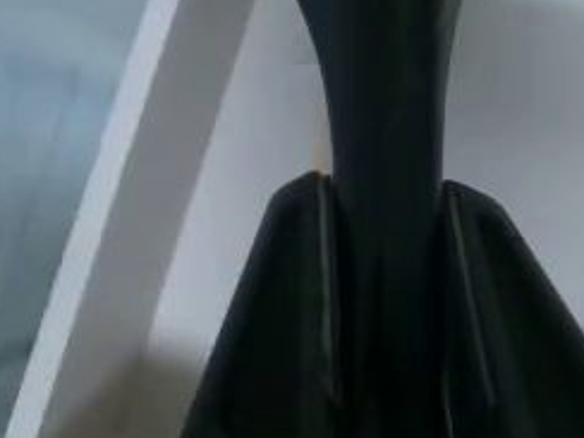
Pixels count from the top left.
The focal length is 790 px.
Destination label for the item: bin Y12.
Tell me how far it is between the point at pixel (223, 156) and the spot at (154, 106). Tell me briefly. Around 12.5 centimeters, point to point.
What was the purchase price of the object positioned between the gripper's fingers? The price of the object cannot be determined from the photo.
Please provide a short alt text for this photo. A dark, smooth object sits between two black gripper fingers above a white surface with a raised edge.
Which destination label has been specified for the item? The specified destination label is bin Y12.
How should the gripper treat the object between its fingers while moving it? Grip firmly and lift slowly, clear of the edges.
